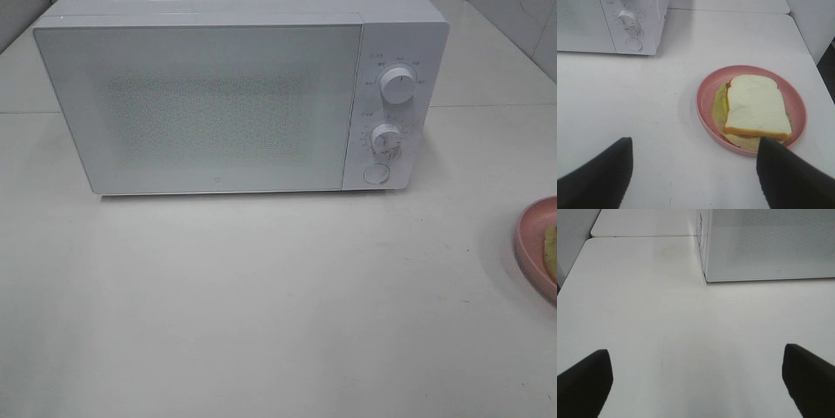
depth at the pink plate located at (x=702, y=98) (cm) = 43.9
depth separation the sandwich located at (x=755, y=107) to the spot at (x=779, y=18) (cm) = 29.0
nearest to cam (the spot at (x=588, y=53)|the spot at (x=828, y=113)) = spot at (x=828, y=113)
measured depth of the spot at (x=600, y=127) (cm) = 40.6
